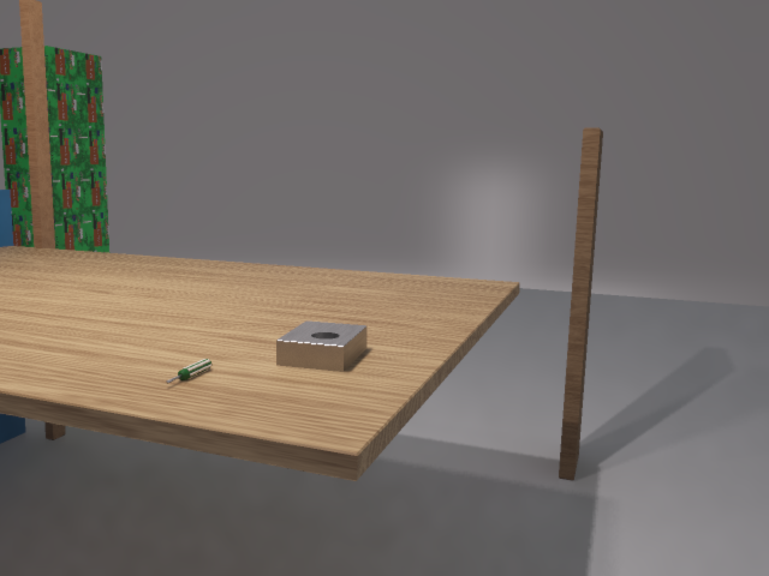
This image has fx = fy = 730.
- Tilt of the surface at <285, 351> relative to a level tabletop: 90°
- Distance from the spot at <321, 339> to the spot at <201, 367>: 17.4 centimetres
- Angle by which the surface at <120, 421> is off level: 90°
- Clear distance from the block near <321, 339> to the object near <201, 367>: 9.1 centimetres
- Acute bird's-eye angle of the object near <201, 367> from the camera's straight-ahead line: 19°
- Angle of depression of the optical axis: 10°
